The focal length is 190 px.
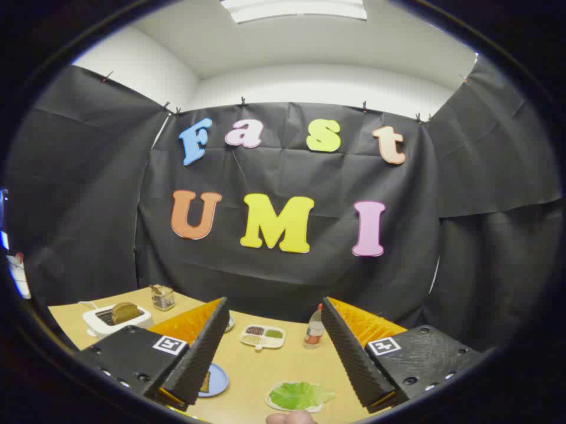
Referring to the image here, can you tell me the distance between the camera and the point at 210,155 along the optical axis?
101.6 centimetres

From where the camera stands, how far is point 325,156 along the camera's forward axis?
36.07 inches

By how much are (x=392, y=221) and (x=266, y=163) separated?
720mm

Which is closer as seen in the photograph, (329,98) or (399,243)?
(399,243)

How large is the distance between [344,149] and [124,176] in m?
1.293

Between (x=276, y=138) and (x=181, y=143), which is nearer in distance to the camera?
(x=276, y=138)

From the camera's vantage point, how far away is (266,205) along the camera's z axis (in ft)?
3.060

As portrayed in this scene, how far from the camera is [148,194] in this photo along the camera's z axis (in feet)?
3.171

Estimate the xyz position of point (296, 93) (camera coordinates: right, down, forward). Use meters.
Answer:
(0.102, -1.013, 1.146)

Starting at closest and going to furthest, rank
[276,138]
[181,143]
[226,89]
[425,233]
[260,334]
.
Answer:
[260,334]
[425,233]
[276,138]
[181,143]
[226,89]

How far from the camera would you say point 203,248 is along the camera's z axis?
93.5 cm

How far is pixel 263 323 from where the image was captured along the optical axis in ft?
2.202

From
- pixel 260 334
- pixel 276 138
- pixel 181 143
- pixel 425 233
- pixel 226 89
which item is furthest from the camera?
pixel 226 89

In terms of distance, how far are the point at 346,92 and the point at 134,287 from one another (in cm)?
216.0

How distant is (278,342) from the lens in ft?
1.693

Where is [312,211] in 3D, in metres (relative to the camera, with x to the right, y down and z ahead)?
(0.138, -0.005, 0.896)

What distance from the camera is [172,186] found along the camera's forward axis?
1.012 meters

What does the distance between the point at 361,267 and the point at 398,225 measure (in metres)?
0.303

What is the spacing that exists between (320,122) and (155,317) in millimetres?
1360

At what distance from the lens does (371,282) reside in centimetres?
79.9

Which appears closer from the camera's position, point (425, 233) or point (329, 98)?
point (425, 233)

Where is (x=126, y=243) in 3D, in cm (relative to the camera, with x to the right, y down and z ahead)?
(-97.0, 21.6, 85.3)

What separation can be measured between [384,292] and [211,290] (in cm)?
90.3
